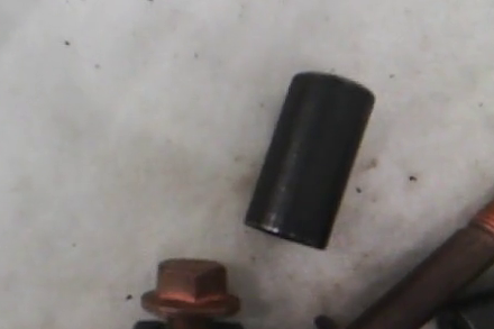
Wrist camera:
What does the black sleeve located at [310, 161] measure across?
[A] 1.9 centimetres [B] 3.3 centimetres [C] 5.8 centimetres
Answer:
[A] 1.9 centimetres
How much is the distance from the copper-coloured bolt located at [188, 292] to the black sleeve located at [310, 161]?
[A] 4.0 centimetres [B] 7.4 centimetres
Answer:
[A] 4.0 centimetres
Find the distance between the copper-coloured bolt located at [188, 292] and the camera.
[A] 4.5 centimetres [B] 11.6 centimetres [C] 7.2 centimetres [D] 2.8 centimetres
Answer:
[B] 11.6 centimetres
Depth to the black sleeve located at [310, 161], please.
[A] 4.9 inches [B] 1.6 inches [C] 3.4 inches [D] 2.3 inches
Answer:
[A] 4.9 inches
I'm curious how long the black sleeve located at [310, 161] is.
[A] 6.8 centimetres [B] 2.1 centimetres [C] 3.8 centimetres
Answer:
[C] 3.8 centimetres
